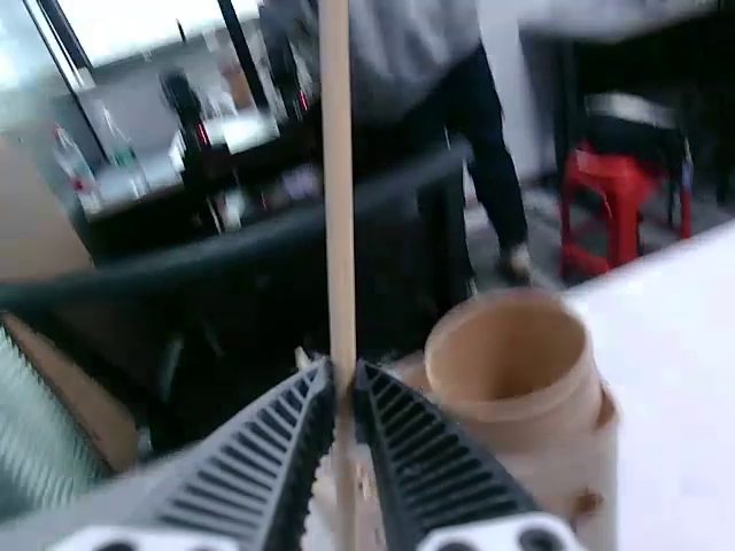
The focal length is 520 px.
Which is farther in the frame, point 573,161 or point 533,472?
point 573,161

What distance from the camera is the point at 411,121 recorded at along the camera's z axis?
5.412 feet

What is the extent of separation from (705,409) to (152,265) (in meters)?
0.46

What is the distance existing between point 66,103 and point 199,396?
4.380 ft

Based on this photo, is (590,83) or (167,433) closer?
(167,433)

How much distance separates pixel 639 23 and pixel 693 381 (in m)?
1.72

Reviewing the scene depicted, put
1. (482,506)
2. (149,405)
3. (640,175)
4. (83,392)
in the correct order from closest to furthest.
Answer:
(482,506) < (149,405) < (83,392) < (640,175)

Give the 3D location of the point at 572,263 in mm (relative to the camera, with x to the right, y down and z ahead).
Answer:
(695, -43, 1756)

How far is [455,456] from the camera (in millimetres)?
96

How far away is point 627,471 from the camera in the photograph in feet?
1.15

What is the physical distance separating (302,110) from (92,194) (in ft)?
2.19

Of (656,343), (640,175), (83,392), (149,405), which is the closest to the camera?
(656,343)

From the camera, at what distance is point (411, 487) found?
3.57 inches

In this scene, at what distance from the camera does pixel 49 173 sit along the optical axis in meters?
1.35

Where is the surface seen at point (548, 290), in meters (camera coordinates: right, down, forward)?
(0.605, 0.049, 1.732)

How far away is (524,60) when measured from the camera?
2.16 metres

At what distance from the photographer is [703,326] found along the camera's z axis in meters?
0.44

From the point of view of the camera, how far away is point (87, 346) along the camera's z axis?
56.9 centimetres

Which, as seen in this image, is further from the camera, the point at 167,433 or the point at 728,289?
the point at 167,433

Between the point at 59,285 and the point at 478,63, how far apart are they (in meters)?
1.46

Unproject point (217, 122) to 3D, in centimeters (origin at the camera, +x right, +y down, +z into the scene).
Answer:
(-41.8, -43.2, 145.8)

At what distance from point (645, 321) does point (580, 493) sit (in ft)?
0.94

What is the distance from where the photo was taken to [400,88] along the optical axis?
1.55 meters
